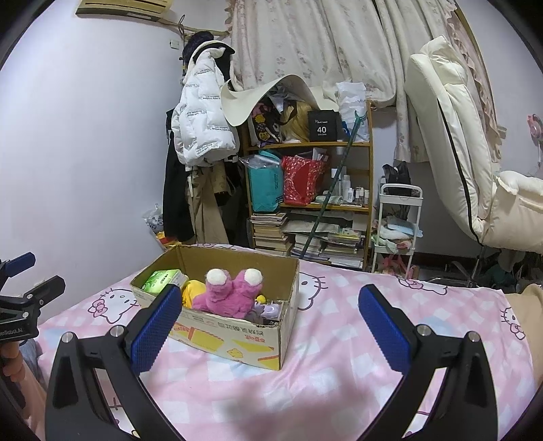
Check if point (170, 108) is closer to camera than point (319, 386). Write 1 for yes and 0 for no.
0

Distance between point (116, 185) and point (319, 386) please
In cm, please. Roughly is fine. Number only.
133

Report the point-to-point distance between point (283, 112) and point (170, 108). In cm, please. Roughly is fine. Number only.
86

Which sits further from the lens, point (319, 236) or point (444, 159)?
point (319, 236)

Is distance camera to point (116, 185) smaller than 200 centimeters? Write 1 for yes and 0 for no.
1

Give the 3D distance separating point (391, 123) and point (444, 159). In cm, please. Roughly is fine. Number only.
55

